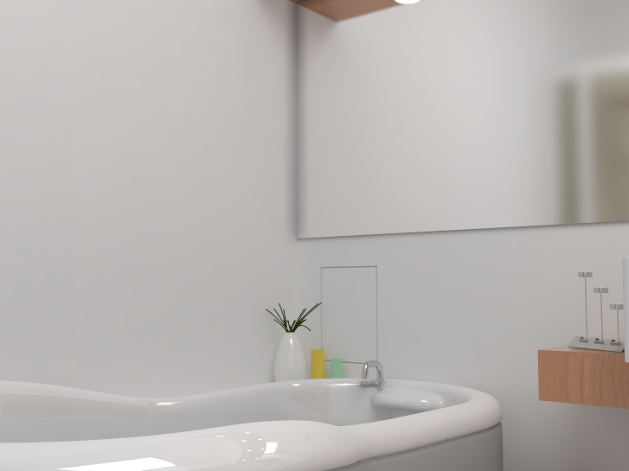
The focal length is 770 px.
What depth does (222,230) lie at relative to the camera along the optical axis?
2.52 meters

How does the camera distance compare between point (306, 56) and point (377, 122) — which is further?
point (306, 56)

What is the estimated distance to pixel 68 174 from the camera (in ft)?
6.73

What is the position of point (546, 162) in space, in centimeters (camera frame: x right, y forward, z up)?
(67, 227, 21)

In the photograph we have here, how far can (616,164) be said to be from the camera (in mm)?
2154

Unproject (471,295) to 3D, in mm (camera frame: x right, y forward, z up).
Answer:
(484, 2403, -188)

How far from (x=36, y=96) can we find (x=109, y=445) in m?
1.26

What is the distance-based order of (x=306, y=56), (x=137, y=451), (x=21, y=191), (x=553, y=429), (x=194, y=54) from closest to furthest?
(x=137, y=451) < (x=21, y=191) < (x=553, y=429) < (x=194, y=54) < (x=306, y=56)

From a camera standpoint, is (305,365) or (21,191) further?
(305,365)

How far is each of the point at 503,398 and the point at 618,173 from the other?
73 centimetres

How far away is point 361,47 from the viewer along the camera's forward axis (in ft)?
8.84

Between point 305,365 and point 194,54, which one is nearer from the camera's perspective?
point 194,54

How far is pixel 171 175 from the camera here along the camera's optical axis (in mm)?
2348

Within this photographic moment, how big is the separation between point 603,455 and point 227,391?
1.05 metres

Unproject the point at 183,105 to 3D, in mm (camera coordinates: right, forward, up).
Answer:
(-412, 2404, 411)

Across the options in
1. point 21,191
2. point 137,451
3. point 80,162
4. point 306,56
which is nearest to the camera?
point 137,451

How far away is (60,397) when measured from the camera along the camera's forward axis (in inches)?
71.0

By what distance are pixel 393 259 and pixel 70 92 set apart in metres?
1.16

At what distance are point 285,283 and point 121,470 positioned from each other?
1.80 metres

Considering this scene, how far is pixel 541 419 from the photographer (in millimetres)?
2249

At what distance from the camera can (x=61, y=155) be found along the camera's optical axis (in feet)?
6.68

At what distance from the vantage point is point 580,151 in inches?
87.3

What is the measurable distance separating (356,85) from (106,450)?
194 cm
